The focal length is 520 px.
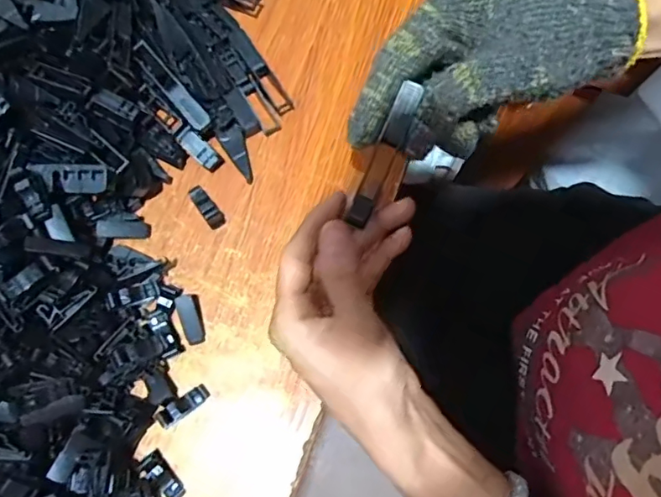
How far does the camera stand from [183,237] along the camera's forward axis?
1.096 ft

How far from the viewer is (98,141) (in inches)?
12.27

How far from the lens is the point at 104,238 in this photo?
319mm

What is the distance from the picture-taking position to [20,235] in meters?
0.28

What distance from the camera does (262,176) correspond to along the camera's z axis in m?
0.34

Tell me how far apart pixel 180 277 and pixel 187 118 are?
0.10 m

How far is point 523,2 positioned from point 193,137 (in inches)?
7.98

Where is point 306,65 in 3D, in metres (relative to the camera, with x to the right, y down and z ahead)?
(-0.017, -0.129, 0.368)

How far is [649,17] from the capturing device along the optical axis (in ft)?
0.85

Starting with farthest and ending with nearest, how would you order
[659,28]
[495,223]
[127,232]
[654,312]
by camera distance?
[495,223] → [127,232] → [659,28] → [654,312]

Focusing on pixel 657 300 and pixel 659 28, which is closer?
pixel 657 300

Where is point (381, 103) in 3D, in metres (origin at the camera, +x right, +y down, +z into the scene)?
(0.026, -0.073, 0.265)

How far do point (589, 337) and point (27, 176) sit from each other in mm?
312

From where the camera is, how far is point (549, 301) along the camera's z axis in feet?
1.07

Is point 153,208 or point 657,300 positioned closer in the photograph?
point 657,300

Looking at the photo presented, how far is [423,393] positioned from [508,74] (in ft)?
0.55

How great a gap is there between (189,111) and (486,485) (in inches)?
10.76

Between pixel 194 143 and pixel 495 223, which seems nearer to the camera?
pixel 194 143

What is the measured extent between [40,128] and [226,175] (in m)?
0.11

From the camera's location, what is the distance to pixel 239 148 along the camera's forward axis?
1.117 ft

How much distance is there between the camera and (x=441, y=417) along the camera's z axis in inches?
10.98

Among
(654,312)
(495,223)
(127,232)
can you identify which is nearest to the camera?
(654,312)

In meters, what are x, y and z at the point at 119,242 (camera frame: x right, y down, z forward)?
(-0.132, -0.004, 0.326)
